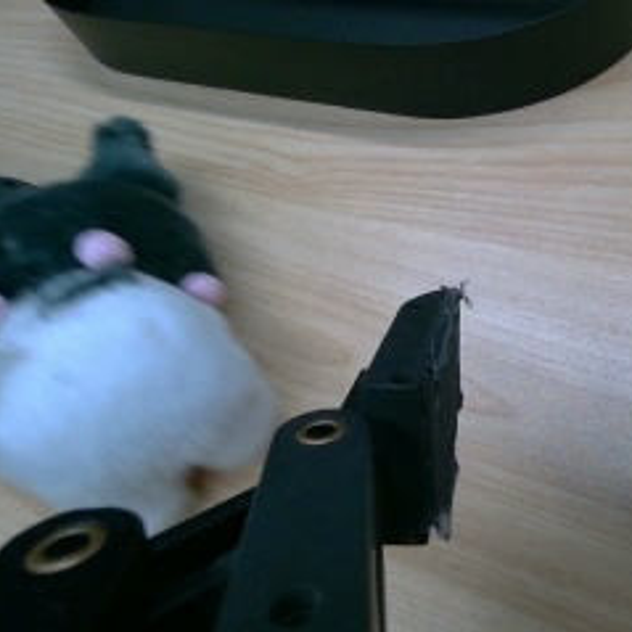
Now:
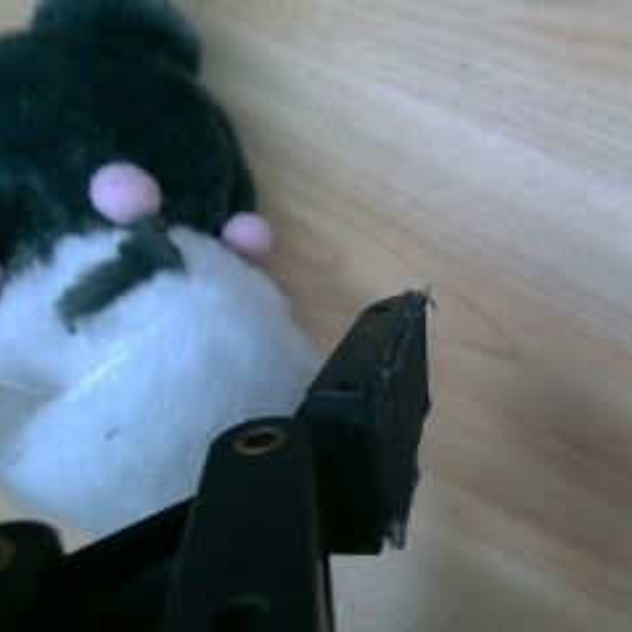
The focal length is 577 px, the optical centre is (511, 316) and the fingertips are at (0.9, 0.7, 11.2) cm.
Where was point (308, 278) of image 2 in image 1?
[317, 371]
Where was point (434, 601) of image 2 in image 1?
out of view
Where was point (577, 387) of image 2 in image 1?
[564, 433]
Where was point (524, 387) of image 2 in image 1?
[515, 440]
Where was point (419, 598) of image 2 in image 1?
out of view
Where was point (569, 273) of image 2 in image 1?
[546, 336]
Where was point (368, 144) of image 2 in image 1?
[368, 263]
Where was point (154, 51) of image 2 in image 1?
[144, 187]
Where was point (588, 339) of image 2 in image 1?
[570, 390]
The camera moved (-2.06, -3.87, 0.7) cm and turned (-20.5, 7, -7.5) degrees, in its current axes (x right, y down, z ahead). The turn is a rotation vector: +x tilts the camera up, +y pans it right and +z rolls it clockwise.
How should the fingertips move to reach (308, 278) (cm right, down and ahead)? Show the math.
In image 1: (317, 371)
Lens distortion: small
With the camera's turn undone = (317, 371) rotated by (20.5, -7, 7.5) degrees = (233, 125)
Parallax in y = 125 - 278 = -153 px
Pixels from centre = 125 - 316 = -191 px
Depth = (focal length * move down - pixels from centre * move ahead) / parallax = (577 * (-3.87) - (-191) * 0.7) / (-153) = (-2232.99 - (-133.7)) / (-153) = -2099.29 / (-153) = 13.7 cm
Right of the camera = (x - centre x) * depth / focal length = (308 - 511) * 13.7 / 577 = -4.8 cm
Down from the camera = (y - centre y) * depth / focal length = (278 - 316) * 13.7 / 577 = -0.9 cm
Offset = (right, down, depth) - fingertips = (-4.8, -0.9, 13.7) - (0.9, 0.7, 11.2) = (-5.7, -1.6, 2.5) cm
Between the fingers? no
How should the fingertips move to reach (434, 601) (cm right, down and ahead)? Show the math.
In image 1: out of view, so can't triangulate
Estimated depth ~ 12.6 cm
Right of the camera = (x - centre x) * depth / focal length = (434 - 511) * 12.6 / 577 = -1.7 cm
Down from the camera = (y - centre y) * depth / focal length = (601 - 316) * 12.6 / 577 = 6.2 cm
Offset = (right, down, depth) - fingertips = (-1.7, 6.2, 12.6) - (0.9, 0.7, 11.2) = (-2.6, 5.5, 1.4) cm
Between the fingers? no
